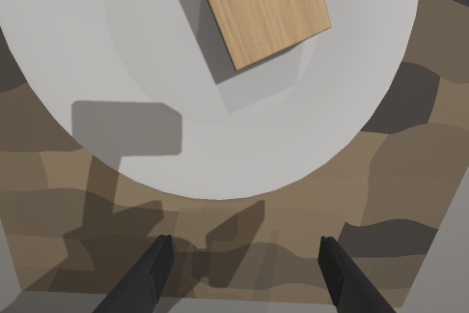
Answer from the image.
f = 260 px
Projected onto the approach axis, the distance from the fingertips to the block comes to 37 millimetres.
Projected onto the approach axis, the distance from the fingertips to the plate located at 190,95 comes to 81 millimetres.
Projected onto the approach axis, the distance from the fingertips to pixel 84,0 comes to 76 millimetres.
